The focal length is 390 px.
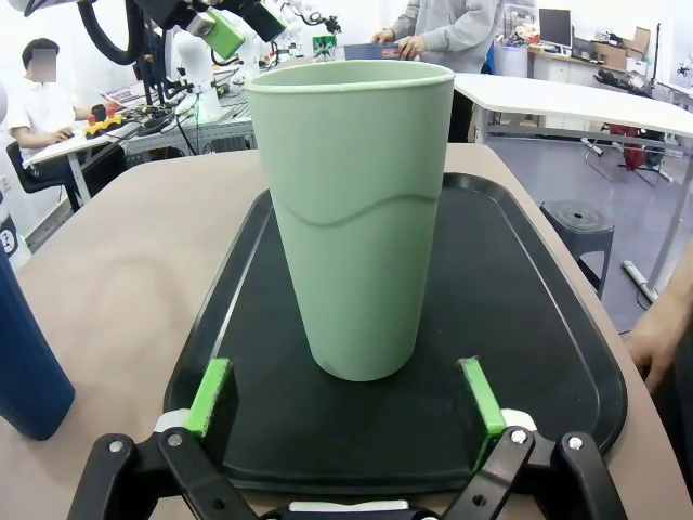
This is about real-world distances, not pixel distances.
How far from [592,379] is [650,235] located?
8.112 feet

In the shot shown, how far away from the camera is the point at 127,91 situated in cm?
209.8

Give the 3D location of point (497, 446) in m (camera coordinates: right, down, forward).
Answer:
(0.038, 0.044, 0.087)

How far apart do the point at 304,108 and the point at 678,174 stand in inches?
168.15

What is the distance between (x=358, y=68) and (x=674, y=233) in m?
1.810

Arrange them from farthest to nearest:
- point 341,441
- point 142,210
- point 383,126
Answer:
point 142,210
point 341,441
point 383,126

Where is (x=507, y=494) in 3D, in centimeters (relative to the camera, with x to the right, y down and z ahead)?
(3.6, 5.1, 7.4)

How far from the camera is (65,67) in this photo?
7.645 feet

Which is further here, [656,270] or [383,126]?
[656,270]

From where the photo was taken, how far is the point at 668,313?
0.875 ft

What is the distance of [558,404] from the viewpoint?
19.2 cm

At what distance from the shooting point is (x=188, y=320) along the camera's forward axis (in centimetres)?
27.7

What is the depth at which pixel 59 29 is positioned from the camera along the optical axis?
6.960 ft

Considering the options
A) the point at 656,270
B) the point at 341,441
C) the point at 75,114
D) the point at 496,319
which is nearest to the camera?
the point at 341,441

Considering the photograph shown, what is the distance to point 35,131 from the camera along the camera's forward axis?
1.720 m

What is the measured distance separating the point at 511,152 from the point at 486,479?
3453 mm

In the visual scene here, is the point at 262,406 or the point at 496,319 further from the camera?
the point at 496,319

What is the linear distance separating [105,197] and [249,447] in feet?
1.567

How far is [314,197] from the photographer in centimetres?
14.8

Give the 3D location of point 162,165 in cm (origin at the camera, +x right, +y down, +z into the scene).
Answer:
(-30.3, -17.2, 57.9)

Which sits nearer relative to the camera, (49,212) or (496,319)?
(496,319)

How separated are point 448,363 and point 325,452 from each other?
0.298 feet

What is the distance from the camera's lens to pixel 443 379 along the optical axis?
217mm
